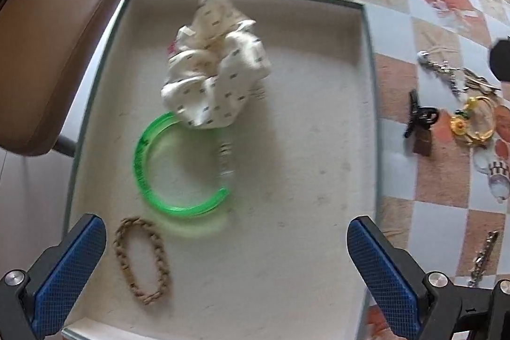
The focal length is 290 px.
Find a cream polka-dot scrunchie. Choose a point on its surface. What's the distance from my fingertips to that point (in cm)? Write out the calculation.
Where the fingertips would meet: at (224, 208), depth ≈ 13.1 cm
Cream polka-dot scrunchie: at (217, 76), depth ≈ 18.3 cm
Ahead = object depth - fingertip depth = 18.3 - 13.1 = 5.2 cm
Right of the fingertips ≈ -0.4 cm
Down from the fingertips ≈ -7.1 cm
Distance = √(ahead² + right² + down²) = √(5.2² + (-0.4)² + (-7.1)²) = 8.8 cm
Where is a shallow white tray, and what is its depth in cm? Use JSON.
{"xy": [315, 287], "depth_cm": 18.2}
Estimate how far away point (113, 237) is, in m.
0.202
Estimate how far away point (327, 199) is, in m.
0.199
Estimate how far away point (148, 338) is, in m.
0.177
